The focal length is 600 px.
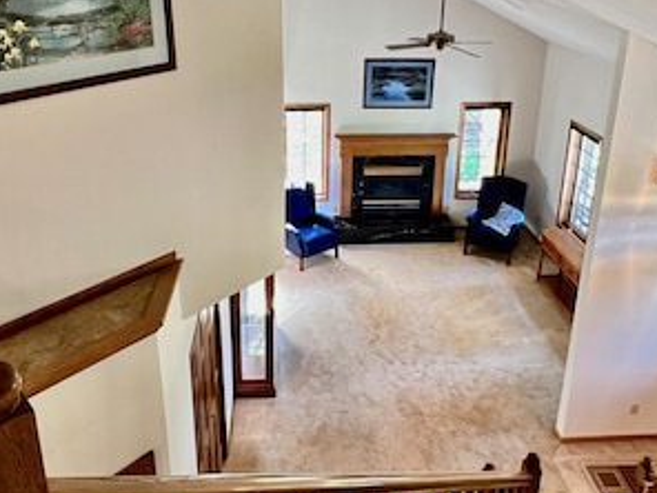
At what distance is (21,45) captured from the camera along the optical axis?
202 cm

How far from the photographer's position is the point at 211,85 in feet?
9.04

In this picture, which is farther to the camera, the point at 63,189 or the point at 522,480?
the point at 522,480

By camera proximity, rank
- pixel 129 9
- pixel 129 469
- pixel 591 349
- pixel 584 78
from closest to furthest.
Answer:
pixel 129 9
pixel 129 469
pixel 591 349
pixel 584 78

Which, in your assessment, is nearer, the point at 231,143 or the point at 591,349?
the point at 231,143

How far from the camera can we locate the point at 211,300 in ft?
10.9

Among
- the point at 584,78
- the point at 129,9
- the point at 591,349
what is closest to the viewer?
the point at 129,9

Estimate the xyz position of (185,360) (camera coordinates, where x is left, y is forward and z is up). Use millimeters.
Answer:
(757, 3289, -562)

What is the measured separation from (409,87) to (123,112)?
5715 millimetres

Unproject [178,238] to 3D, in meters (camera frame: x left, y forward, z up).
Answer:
(0.74, 2.96, 0.06)

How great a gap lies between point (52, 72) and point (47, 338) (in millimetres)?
1046

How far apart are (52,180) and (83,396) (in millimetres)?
834

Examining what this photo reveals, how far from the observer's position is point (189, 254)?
10.0 feet

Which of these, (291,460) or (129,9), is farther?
(291,460)

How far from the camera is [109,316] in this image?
2.59 meters

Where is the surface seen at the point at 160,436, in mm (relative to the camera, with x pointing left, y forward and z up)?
(751, 2851, -806)

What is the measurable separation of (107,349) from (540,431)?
163 inches

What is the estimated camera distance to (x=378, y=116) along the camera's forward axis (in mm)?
7742

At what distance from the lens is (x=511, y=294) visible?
717 cm

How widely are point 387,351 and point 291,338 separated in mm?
963

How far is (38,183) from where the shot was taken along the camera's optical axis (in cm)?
229

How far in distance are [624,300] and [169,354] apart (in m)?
3.63

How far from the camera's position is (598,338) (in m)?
5.00
